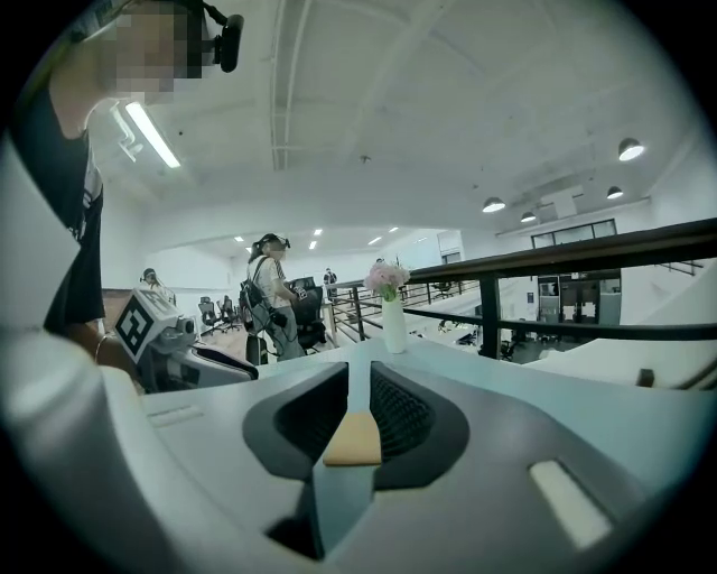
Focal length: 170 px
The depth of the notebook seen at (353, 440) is 0.25 meters.
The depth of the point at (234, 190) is 2.56 meters.
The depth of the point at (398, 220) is 3.77 meters.
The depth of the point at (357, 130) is 2.27 meters.
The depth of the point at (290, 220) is 3.04 meters.
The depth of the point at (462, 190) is 4.07 meters.
